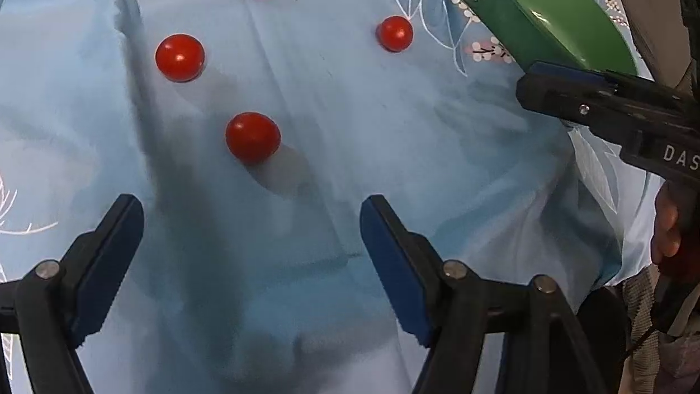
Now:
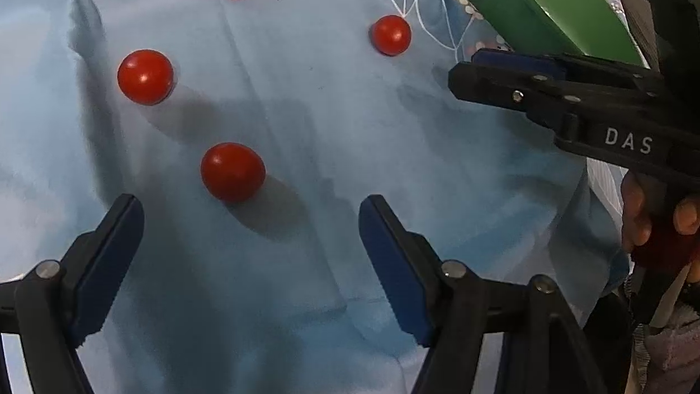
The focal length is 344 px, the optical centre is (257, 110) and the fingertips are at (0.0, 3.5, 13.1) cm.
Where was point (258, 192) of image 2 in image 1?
[273, 155]
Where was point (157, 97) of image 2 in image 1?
[190, 75]
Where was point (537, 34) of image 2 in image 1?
[529, 37]
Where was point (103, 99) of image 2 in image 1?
[141, 75]
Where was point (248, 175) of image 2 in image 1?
[266, 140]
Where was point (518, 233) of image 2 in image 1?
[502, 207]
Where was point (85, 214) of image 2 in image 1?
[124, 166]
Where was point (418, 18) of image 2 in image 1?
[421, 20]
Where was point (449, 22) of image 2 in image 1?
[449, 24]
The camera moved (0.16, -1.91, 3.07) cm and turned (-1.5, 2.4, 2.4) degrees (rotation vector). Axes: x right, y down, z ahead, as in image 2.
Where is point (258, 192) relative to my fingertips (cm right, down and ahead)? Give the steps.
In image 1: (273, 155)
Lens distortion: small
Corrected for the turn = (273, 155) rotated by (1.5, -2.4, -2.4) degrees = (260, 145)
Parallax in y = 145 - 192 = -47 px
Pixels from centre = 145 - 110 = 35 px
Depth = (focal length * move down - pixels from centre * move ahead) / parallax = (344 * (-1.91) - 35 * 3.07) / (-47) = (-657.04 - 107.45) / (-47) = -764.49 / (-47) = 16.3 cm
Right of the camera = (x - centre x) * depth / focal length = (258 - 257) * 16.3 / 344 = 0.0 cm
Down from the camera = (y - centre y) * depth / focal length = (192 - 110) * 16.3 / 344 = 3.9 cm
Offset = (right, down, depth) - fingertips = (0.0, 3.9, 16.3) - (0.0, 3.5, 13.1) = (0.0, 0.4, 3.2) cm
Between the fingers? no
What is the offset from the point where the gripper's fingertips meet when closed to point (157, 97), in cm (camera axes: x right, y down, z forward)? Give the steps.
In image 1: (190, 75)
Lens distortion: small
Corrected for the turn = (190, 75) rotated by (1.5, -2.4, -2.4) degrees = (173, 69)
Parallax in y = 69 - 97 = -28 px
Pixels from centre = 69 - 110 = -41 px
Depth = (focal length * move down - pixels from centre * move ahead) / parallax = (344 * (-1.91) - (-41) * 3.07) / (-28) = (-657.04 - (-125.87)) / (-28) = -531.17 / (-28) = 19.0 cm
Right of the camera: about -5.7 cm
Down from the camera: about -0.7 cm
Offset = (right, down, depth) - fingertips = (-5.7, -0.7, 19.0) - (0.0, 3.5, 13.1) = (-5.7, -4.2, 5.9) cm
Between the fingers? no
